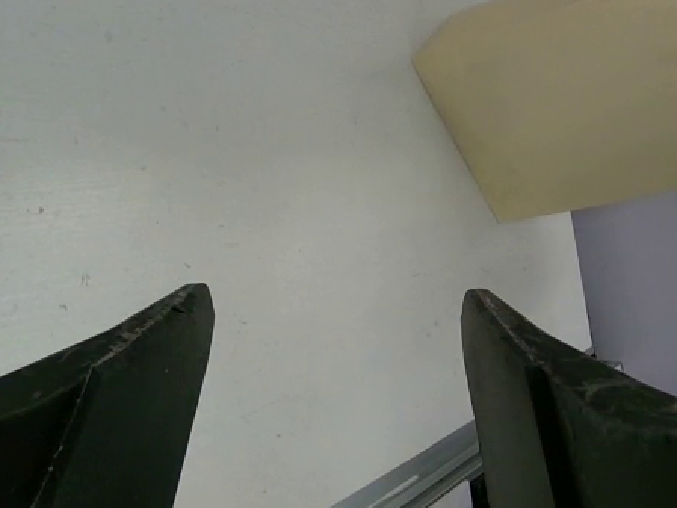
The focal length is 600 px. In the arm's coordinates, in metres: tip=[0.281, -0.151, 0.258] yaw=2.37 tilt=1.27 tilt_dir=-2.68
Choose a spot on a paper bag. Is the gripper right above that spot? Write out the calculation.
Paper bag: at (597, 85)
Going straight down, the gripper lands at: (16, 339)
Error right in the picture ≈ 0.350 m
Error up in the picture ≈ 0.215 m
Picture right, in the arm's axes = (cos(yaw), sin(yaw)) = (cos(2.37), sin(2.37)) = (-0.717, 0.697)
Picture up, in the arm's axes = (-sin(yaw), cos(yaw)) = (-0.697, -0.717)
Move = error right · picture right + error up · picture up = 0.350 · (-0.717, 0.697) + 0.215 · (-0.697, -0.717) = (-0.401, 0.090) m
New position = tip + move = (0.281, -0.151) + (-0.401, 0.090) = (-0.120, -0.061) m
Length of the move = √((-0.401)² + 0.090²) = 0.411 m
Lined up (within 0.02 m)? 0.411 ≥ 0.02, so no
